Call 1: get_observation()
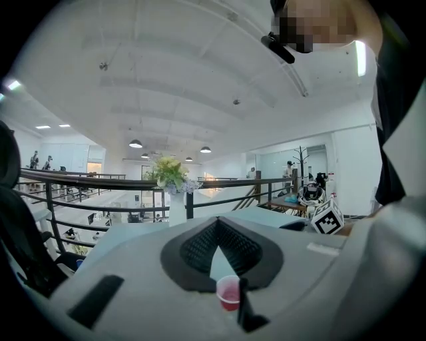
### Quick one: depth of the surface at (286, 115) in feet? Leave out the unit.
8.7

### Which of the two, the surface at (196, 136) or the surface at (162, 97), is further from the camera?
surface at (196, 136)

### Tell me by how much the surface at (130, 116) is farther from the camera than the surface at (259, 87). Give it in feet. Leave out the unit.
2.4

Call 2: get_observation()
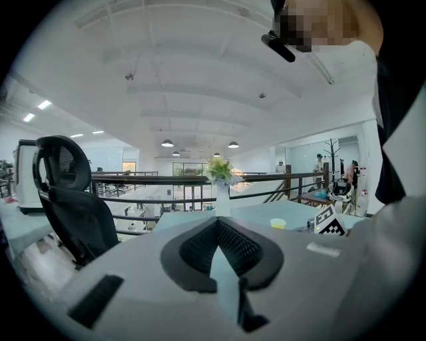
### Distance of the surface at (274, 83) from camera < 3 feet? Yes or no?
no

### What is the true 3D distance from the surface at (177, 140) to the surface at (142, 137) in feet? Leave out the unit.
6.3

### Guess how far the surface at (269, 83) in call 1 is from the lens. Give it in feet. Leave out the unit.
7.1

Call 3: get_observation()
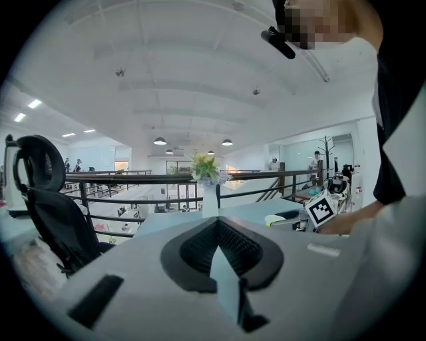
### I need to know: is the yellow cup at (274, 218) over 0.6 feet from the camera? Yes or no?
yes

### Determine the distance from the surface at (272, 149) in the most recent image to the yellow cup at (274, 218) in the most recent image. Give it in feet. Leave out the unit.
16.5

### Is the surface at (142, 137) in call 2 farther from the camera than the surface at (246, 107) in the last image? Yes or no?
yes

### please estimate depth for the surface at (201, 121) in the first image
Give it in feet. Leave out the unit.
14.5

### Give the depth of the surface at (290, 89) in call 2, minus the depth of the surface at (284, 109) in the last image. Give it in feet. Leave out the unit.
-2.1

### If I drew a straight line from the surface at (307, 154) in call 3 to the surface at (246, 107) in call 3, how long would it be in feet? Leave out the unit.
11.0

